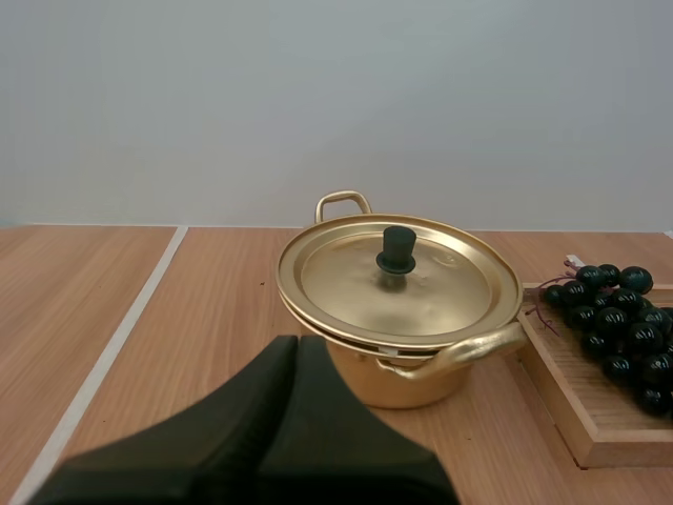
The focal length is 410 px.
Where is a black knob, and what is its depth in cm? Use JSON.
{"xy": [395, 260], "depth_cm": 28.2}
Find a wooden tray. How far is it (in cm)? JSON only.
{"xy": [602, 425], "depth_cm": 26.0}
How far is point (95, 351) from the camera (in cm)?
31.1
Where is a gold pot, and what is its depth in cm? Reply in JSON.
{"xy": [410, 299], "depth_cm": 26.1}
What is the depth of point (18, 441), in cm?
24.6
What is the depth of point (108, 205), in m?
0.472
